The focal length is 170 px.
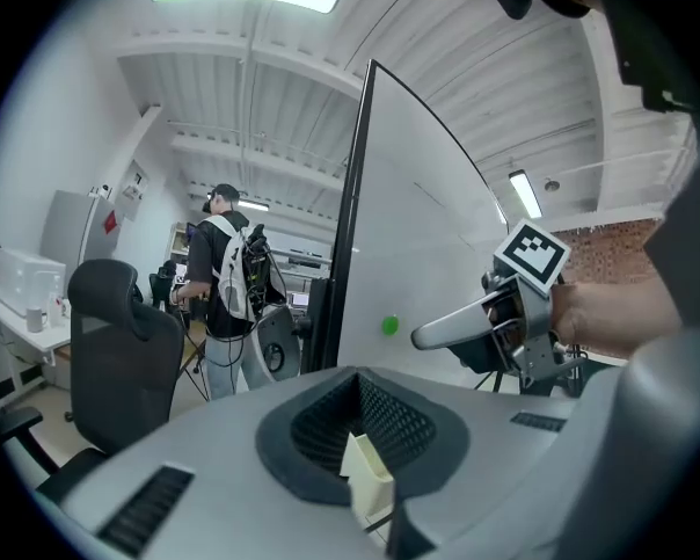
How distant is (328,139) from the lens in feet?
6.461

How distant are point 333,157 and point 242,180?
1.904 meters

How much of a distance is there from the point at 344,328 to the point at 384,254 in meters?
0.125

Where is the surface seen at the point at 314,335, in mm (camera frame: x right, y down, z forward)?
(-41, 64, 195)

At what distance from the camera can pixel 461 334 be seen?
14.2cm

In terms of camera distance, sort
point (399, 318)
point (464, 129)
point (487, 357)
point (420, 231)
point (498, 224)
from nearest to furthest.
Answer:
point (487, 357) < point (399, 318) < point (420, 231) < point (498, 224) < point (464, 129)

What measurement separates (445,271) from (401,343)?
201mm

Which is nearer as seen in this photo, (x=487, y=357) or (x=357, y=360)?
(x=487, y=357)

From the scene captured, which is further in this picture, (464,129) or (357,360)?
(464,129)

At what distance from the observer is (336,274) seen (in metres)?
0.220

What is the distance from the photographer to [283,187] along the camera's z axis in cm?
321.4

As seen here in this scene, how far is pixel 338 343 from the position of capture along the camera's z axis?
0.217m

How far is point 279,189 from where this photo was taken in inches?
129.86

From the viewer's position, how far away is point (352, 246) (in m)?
0.231

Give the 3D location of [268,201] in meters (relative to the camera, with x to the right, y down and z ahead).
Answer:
(-1.983, -1.899, 3.811)

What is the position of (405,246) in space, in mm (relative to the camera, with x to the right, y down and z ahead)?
(95, -58, 289)

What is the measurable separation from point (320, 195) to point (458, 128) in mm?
2761

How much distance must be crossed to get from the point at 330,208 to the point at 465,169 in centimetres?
382.9

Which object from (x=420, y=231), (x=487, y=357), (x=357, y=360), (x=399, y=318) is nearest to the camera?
(x=487, y=357)

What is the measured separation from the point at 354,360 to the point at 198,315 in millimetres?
2300

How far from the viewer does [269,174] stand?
2.769 meters

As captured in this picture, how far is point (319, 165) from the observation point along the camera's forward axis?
2.512m

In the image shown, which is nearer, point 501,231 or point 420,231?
point 420,231
